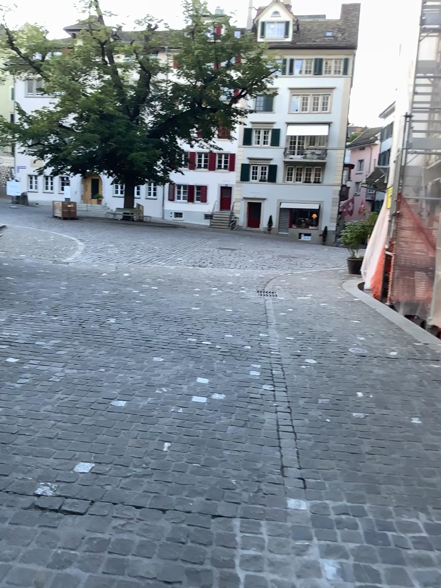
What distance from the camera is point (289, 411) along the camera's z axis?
3.42 metres

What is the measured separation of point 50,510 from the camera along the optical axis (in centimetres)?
212

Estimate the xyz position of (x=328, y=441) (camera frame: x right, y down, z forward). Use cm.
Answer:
(67, 94, 299)

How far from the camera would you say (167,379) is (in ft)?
12.7

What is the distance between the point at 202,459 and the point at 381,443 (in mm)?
1125

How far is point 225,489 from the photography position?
2.39m

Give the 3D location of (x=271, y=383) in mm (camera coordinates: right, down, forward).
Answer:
(417, 779, 3953)

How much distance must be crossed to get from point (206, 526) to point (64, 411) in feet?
4.60

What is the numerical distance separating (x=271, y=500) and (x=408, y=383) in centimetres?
220

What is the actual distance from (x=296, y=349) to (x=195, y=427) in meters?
2.12

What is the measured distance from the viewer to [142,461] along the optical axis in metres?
2.57

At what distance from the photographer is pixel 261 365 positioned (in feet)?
14.4

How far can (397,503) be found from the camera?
2.35 meters

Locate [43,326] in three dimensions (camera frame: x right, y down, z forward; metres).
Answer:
(-1.80, 0.39, 4.98)

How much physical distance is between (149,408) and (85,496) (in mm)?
1060

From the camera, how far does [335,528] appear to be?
7.04ft

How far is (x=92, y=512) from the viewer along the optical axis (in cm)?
211
